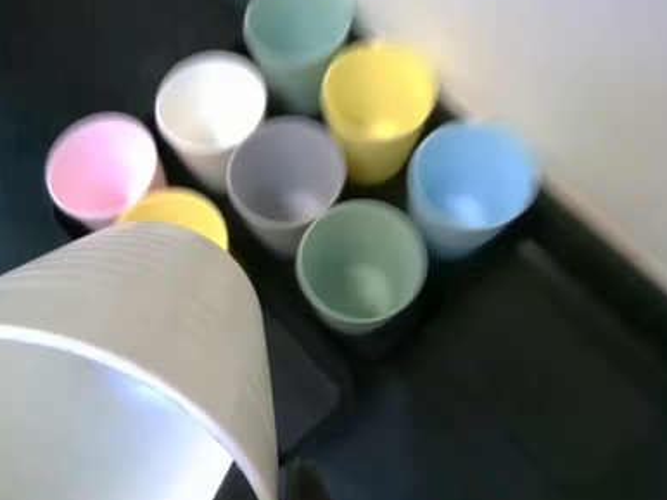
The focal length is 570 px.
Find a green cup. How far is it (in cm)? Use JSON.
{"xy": [362, 250], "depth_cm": 39.2}
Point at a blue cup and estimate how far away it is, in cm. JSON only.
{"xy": [472, 165], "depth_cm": 39.3}
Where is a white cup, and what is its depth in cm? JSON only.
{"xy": [211, 96], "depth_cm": 41.2}
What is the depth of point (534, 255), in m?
0.43
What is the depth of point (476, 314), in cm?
42.9
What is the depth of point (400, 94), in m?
0.41
